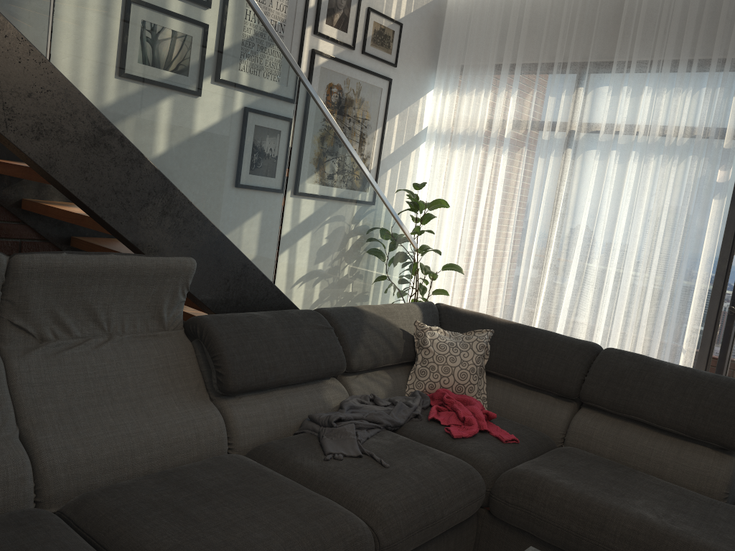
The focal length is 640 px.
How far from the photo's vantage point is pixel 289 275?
9.64 ft

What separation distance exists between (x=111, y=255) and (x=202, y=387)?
0.56 m

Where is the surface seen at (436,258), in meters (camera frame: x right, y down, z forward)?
(0.57, -0.14, 5.26)

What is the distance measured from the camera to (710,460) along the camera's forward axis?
2.46 metres

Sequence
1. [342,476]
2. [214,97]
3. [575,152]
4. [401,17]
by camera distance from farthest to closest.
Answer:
[401,17]
[575,152]
[214,97]
[342,476]

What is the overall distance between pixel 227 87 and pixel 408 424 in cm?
153

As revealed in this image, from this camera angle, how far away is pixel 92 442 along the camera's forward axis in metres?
1.86

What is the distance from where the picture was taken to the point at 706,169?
3.97 m

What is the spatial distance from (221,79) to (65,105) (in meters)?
0.64

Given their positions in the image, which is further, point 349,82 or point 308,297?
point 349,82

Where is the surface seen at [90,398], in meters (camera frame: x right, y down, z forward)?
(-0.85, 0.38, 1.96)

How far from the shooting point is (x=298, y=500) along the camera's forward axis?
1.81m

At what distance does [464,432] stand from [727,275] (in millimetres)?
2628

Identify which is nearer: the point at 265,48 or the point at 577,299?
the point at 265,48

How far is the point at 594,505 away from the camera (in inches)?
82.1

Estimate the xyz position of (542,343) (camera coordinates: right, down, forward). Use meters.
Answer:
(0.84, 0.32, 3.04)

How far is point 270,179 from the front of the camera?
9.01 feet

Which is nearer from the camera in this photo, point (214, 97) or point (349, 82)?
point (214, 97)

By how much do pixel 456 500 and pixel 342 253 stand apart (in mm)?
1443

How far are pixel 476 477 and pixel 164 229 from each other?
144 cm

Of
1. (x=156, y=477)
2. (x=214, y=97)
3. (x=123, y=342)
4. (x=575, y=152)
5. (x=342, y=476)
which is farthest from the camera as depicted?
(x=575, y=152)

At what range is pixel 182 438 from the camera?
2.06 m

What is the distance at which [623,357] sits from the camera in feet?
9.33
